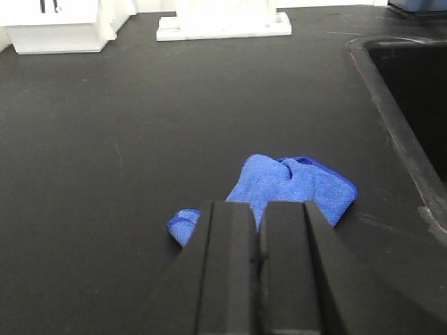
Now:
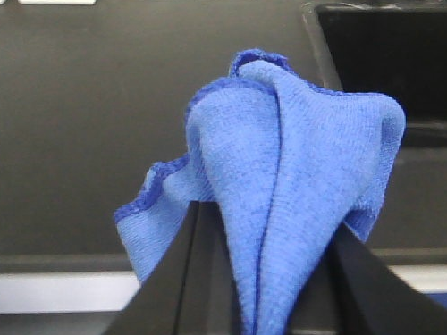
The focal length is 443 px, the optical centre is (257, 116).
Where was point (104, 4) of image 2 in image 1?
[112, 51]
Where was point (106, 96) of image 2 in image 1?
[97, 161]
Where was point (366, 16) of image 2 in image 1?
[429, 51]
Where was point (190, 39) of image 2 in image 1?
[212, 86]
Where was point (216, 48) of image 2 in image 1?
[244, 95]
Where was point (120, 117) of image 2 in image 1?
[110, 191]
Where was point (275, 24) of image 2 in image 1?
[317, 65]
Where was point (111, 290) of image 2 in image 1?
out of view
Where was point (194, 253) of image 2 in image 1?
on the gripper
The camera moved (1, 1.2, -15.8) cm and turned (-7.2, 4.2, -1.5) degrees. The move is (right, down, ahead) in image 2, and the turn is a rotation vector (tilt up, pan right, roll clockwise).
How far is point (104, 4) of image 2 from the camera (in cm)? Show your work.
Same point in image 1: (112, 51)
Lens distortion: small
Corrected for the turn = (112, 51) rotated by (7.2, -4.2, 1.5) degrees = (73, -14)
Disparity in x = 73 - 104 = -31 px
Pixels from centre = 73 - 257 = -184 px
Depth = (focal length * move right - pixels from centre * move ahead) / disparity = (443 * 1 - (-184) * (-15.8)) / (-31) = (443 - 2907.2) / (-31) = -2464.2 / (-31) = 79.5 cm
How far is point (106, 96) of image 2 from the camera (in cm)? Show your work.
Same point in image 1: (97, 161)
Lens distortion: small
Corrected for the turn = (97, 161) rotated by (7.2, -4.2, 1.5) degrees = (60, 101)
Disparity in x = 60 - 106 = -46 px
Pixels from centre = 60 - 257 = -197 px
Depth = (focal length * move right - pixels from centre * move ahead) / disparity = (443 * 1 - (-197) * (-15.8)) / (-46) = (443 - 3112.6) / (-46) = -2669.6 / (-46) = 58.0 cm
